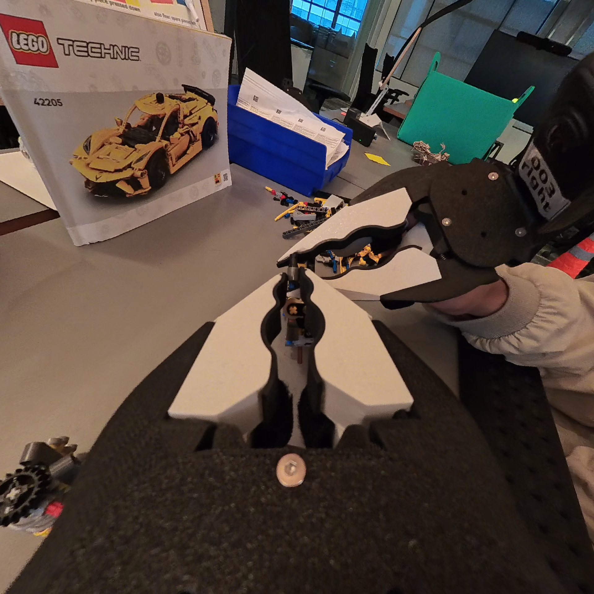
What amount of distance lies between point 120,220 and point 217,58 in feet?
0.808

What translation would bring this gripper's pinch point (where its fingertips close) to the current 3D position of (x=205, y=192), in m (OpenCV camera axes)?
(-0.150, -0.157, 0.257)

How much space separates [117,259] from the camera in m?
0.277

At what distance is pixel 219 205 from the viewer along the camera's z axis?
1.324 ft

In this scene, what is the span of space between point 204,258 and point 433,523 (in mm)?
319

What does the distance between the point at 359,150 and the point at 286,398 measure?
0.915m

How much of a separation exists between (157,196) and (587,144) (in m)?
0.382

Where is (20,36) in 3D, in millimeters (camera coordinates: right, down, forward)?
(-193, -182, 174)

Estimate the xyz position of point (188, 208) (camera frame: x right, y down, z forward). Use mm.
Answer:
(-163, -133, 375)

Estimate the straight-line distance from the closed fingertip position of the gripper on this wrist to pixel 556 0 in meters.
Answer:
7.471

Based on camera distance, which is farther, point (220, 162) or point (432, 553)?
point (220, 162)

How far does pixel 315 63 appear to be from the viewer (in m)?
4.908

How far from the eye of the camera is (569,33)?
4.075 metres

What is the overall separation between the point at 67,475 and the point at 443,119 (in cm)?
149.6

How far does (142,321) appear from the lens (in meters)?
0.236

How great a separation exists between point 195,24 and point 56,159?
279mm

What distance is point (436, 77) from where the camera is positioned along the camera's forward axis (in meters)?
1.038

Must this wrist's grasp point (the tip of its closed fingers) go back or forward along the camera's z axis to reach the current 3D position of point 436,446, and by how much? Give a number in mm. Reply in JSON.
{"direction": "back", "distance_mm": 95}

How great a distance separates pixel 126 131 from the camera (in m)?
0.260

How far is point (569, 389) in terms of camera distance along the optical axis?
0.999 ft

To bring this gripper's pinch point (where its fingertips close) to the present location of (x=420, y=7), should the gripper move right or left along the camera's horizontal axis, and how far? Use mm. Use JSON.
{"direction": "right", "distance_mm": 2335}

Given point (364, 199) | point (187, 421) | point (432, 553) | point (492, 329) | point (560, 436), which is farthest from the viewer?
point (560, 436)

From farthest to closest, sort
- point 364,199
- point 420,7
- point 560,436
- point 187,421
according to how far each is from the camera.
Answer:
1. point 420,7
2. point 560,436
3. point 364,199
4. point 187,421

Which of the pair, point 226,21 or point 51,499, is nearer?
point 51,499

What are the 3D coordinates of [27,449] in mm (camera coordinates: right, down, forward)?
(-128, 73, 119)

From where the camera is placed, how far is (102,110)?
233 millimetres

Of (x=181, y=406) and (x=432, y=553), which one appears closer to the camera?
(x=432, y=553)
